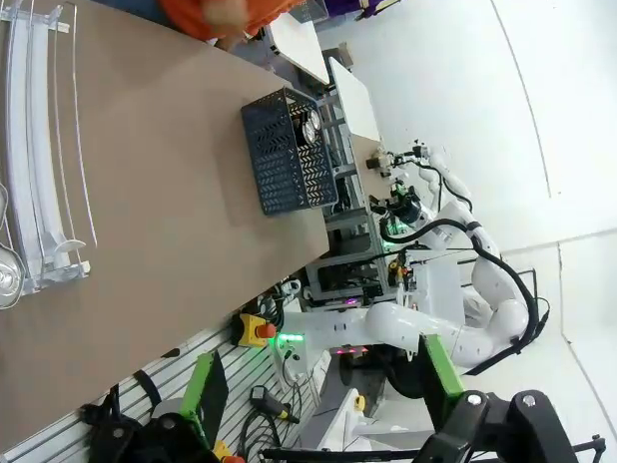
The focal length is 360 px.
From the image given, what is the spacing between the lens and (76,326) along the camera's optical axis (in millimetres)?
381

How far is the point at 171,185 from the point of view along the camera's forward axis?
0.594 m

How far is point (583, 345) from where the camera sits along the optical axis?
10.489 feet

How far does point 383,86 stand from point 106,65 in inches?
166.99

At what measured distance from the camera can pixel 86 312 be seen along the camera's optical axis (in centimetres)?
40.0

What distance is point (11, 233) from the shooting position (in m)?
0.315

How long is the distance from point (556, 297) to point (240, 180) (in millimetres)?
4392

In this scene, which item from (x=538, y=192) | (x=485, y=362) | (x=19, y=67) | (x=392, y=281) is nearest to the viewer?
(x=19, y=67)

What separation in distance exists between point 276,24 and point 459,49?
3.486 m

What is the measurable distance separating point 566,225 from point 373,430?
3.847 metres

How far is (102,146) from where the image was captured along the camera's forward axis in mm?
463

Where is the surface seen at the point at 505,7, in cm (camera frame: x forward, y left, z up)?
(334.5, -239.6, 273.5)

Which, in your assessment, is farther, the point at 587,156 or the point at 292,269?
the point at 587,156

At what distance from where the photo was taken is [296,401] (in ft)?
3.575

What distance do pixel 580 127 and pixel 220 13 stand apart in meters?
4.302

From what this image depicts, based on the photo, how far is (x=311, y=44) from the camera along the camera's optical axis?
5.060 ft

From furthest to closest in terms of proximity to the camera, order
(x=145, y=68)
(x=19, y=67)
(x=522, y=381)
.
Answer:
(x=522, y=381) > (x=145, y=68) > (x=19, y=67)

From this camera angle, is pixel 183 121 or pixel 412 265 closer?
pixel 183 121

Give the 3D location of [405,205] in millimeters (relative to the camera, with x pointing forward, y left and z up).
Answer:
(1028, -283, 77)

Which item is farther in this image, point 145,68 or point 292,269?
point 292,269

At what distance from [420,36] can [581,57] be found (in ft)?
6.720

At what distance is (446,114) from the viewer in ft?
12.972

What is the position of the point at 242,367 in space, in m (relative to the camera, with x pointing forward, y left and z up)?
(0.895, 0.174, -0.357)
